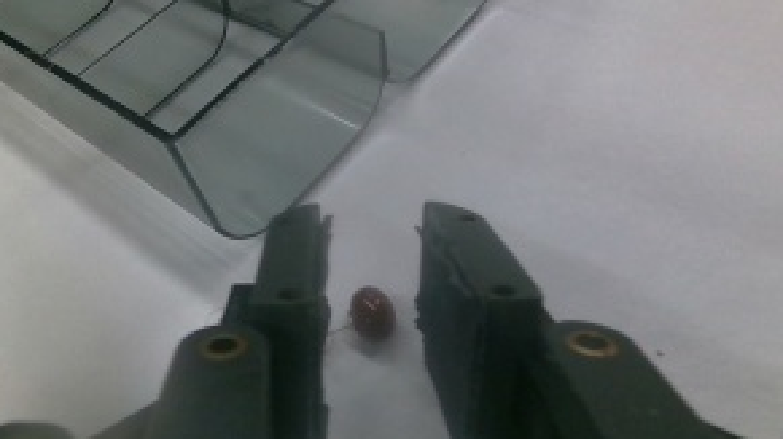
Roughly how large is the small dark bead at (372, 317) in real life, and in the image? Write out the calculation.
Physical span: about 1.0 cm
Opposite edges: (372, 289), (372, 338)
Span in the image = 338 - 289 = 49 px
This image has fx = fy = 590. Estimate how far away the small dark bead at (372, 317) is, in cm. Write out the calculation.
Depth = focal length * physical span / span in the image = 590 * 1.0 / 49 = 12.0 cm
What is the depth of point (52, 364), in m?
0.134
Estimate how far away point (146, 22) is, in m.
0.202
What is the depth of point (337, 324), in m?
0.127
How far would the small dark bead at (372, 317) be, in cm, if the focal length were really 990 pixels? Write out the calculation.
Depth = focal length * physical span / span in the image = 990 * 1.0 / 49 = 20.2 cm
